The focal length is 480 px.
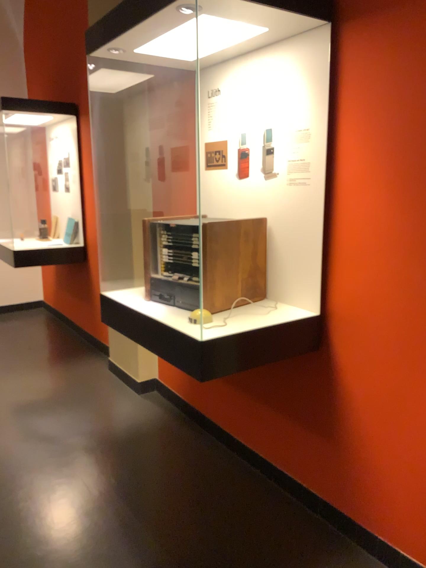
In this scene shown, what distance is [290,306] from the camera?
2018 mm

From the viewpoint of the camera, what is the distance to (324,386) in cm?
199

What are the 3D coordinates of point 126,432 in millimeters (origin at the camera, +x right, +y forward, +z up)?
(-499, 2768, -902)

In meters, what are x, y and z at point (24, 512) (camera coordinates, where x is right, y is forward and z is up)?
(-0.83, 2.10, -1.04)

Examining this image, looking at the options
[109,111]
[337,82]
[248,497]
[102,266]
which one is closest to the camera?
[337,82]

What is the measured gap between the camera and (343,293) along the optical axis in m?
1.84

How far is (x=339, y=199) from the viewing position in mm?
1810

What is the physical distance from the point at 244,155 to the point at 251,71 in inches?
14.3

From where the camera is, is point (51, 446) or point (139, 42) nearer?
point (139, 42)

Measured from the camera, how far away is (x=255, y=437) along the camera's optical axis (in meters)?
2.43

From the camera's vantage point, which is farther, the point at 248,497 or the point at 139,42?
the point at 248,497

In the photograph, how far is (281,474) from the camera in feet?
7.46

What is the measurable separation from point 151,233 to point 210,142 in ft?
2.12

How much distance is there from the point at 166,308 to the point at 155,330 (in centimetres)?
14

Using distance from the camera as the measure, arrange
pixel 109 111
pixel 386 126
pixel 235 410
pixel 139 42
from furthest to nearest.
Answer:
pixel 109 111 > pixel 235 410 > pixel 139 42 > pixel 386 126

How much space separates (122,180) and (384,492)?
7.54 feet

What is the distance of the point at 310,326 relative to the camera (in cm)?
192

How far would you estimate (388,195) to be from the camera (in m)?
1.62

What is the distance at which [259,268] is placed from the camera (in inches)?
81.4

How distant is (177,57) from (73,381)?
2384mm

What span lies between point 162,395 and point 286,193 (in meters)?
1.81

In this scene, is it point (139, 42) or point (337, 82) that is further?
point (139, 42)

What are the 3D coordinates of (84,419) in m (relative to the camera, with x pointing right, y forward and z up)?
(-0.79, 2.93, -0.87)
